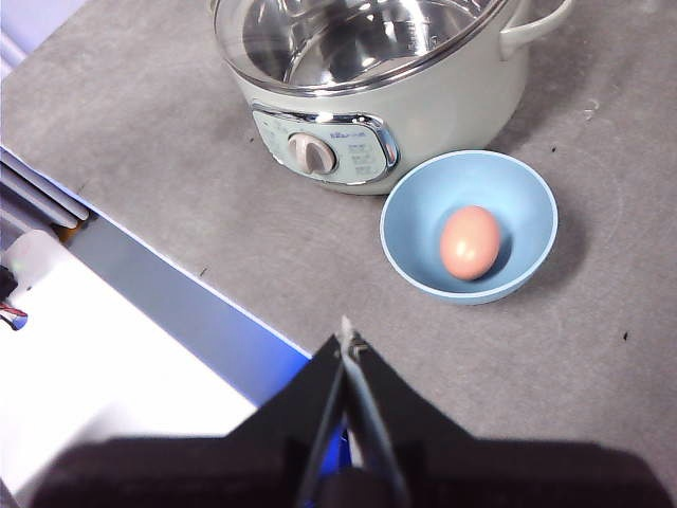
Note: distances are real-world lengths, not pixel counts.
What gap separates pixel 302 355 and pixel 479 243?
0.166m

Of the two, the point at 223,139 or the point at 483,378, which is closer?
the point at 483,378

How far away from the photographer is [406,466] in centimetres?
6.8

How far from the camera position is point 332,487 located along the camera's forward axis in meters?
0.065

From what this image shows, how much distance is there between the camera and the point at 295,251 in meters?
0.431

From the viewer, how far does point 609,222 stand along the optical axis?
0.366 metres

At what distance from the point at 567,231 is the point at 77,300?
453mm

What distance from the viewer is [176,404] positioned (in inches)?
15.50

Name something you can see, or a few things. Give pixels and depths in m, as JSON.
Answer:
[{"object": "brown egg", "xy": [471, 241], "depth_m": 0.344}]

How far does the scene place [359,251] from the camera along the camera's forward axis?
16.28 inches

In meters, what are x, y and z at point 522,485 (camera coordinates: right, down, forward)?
(0.019, 0.026, 0.053)

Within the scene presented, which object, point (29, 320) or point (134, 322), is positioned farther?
point (29, 320)

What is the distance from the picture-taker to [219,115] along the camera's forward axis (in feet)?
1.802

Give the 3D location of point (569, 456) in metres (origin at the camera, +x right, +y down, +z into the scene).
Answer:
(0.026, 0.024, 0.056)

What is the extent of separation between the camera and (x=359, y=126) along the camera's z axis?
33.1 centimetres

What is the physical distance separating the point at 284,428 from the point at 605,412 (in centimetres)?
29.5

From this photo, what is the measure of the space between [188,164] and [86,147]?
0.161 meters

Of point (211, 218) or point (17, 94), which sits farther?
point (17, 94)
